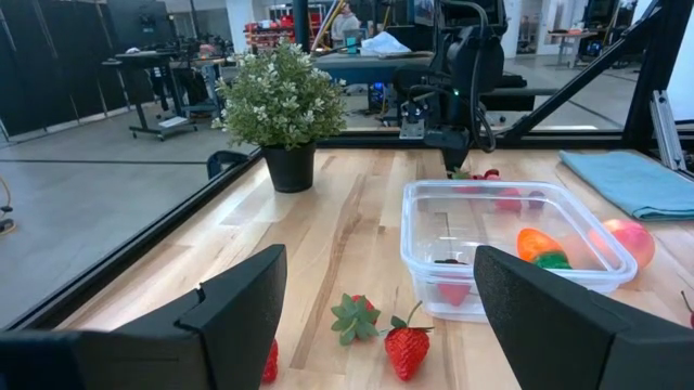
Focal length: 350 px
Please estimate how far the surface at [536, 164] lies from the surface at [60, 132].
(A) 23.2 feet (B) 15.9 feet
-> (B) 15.9 feet
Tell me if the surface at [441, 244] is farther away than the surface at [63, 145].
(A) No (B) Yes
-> (A) No
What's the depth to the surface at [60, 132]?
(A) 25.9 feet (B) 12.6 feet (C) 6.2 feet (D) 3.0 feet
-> (B) 12.6 feet
